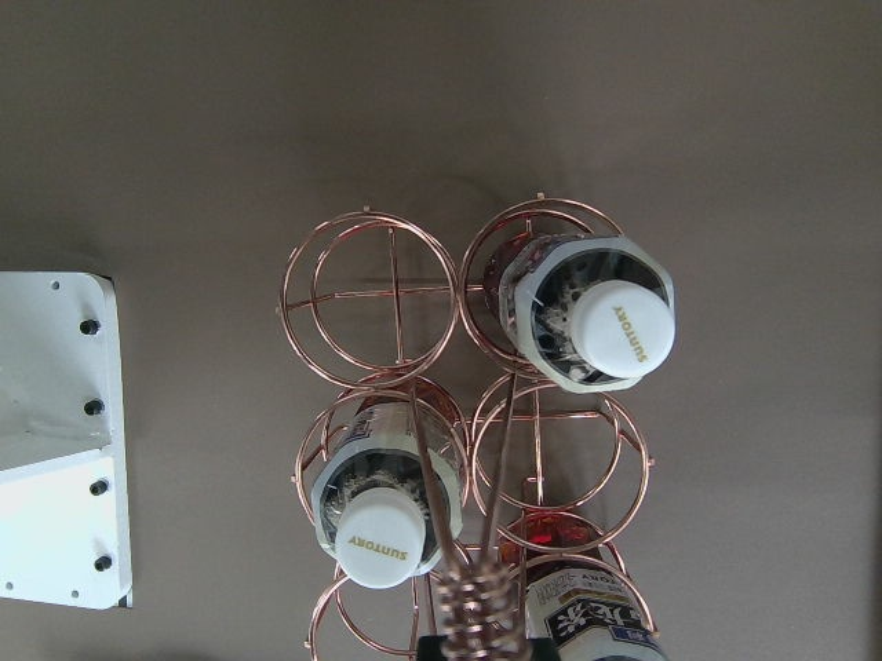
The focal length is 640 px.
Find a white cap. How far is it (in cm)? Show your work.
Position in the image: (381, 530)
Endpoints: (380, 488), (380, 587)
Size in pixels = 587 - 488 = 99 px
True size ~ 3.3 cm
Depth = focal length * true size / size in pixels = 640 * 3.3 / 99 = 21.3 cm
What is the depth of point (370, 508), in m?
0.223
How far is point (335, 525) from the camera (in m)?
0.244
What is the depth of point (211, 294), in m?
0.461
